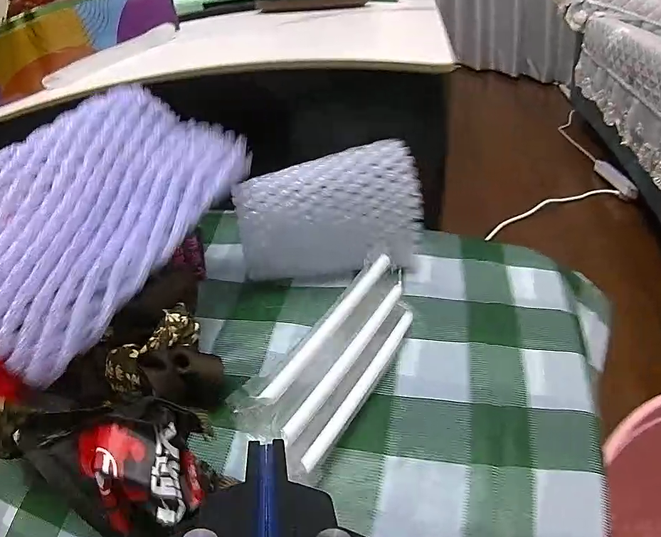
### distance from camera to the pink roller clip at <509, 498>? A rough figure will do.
Not in frame.

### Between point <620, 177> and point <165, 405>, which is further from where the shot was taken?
Point <620, 177>.

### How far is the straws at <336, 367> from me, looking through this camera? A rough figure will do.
15cm.

